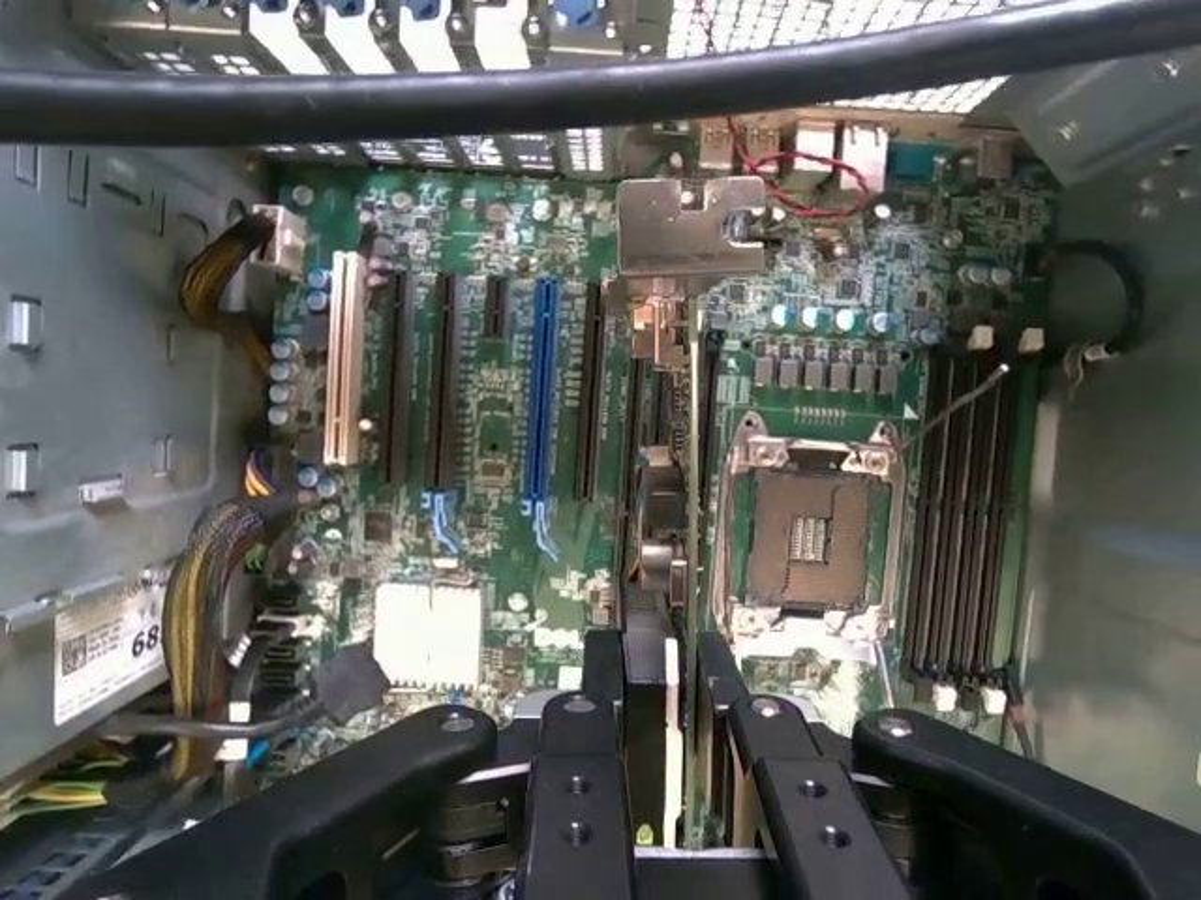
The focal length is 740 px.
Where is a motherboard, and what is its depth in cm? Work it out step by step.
Pixel: (477, 417)
Endpoints: (275, 463), (1031, 434)
Size in the image = √((1031 − 275)² + (463 − 434)²) = 757 px
Physical size ≈ 31.3 cm
Distance = focal length × physical size / size in the image = 740 × 31.3 / 757 = 30.6 cm
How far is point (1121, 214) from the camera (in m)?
0.26
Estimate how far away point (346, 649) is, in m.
0.27
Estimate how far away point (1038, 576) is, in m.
0.30
